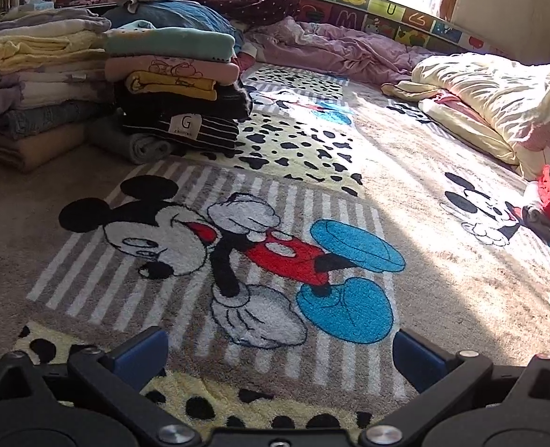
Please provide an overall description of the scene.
The scene shows a soft, cartoon-patterned surface in an indoor space, with sunlight falling across part of it. Stacks of folded fabric stand on the left, while loosely bundled bedding lies toward the back and on the right. Parts of a dark gripper are visible along the bottom edge.
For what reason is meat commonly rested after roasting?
Resting allows the meat to retain more of its juices when it is carved.
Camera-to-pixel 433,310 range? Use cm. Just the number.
33.8
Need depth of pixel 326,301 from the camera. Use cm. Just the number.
32.0
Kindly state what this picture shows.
The picture shows a sunlit, cartoon-decorated textile surface with folded laundry and rumpled bedding around it, viewed from above a robotic gripper.
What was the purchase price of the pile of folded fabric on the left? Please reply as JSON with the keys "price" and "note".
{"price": null, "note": "The price cannot be determined from the photograph."}
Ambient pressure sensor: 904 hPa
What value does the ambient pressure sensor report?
The ambient pressure sensor reports 904 hPa.
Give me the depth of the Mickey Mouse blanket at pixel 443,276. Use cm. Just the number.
38.7
